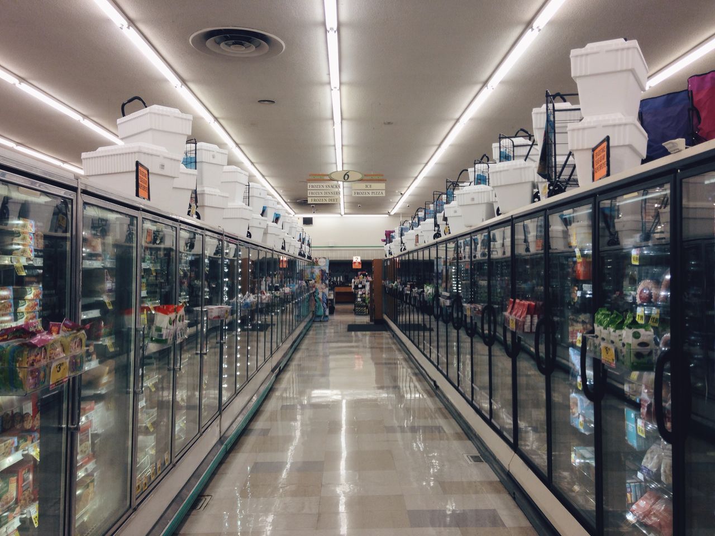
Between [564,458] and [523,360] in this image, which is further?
[523,360]

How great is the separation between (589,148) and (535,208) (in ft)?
1.90

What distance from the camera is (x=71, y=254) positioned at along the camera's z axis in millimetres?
1959

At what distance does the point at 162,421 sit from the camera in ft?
10.4

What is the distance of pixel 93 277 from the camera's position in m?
2.42

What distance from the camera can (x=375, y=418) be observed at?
5.33 metres

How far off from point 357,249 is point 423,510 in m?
21.8

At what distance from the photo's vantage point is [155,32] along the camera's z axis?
20.6 ft

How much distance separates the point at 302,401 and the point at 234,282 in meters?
1.84

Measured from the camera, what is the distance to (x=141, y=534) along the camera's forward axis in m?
2.51

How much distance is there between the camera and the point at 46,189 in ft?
5.95

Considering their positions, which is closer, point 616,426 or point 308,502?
point 616,426

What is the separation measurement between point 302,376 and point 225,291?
10.3 ft

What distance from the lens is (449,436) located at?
4.71 meters

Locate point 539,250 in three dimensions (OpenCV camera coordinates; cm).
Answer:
(115, -11, 322)

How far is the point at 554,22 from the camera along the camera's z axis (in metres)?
6.05

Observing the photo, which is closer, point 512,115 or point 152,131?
point 152,131

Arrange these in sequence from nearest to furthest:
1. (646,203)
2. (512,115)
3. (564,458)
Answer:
(646,203) → (564,458) → (512,115)

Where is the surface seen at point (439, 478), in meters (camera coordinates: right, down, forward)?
(0.60, 1.54, 3.75)

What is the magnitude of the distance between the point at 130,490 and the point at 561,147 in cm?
322

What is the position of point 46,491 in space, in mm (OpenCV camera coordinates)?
(-1214, 872, 1998)

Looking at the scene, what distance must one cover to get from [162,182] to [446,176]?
39.3ft

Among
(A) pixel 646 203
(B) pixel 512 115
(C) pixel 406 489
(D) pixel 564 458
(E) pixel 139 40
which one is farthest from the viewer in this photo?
(B) pixel 512 115
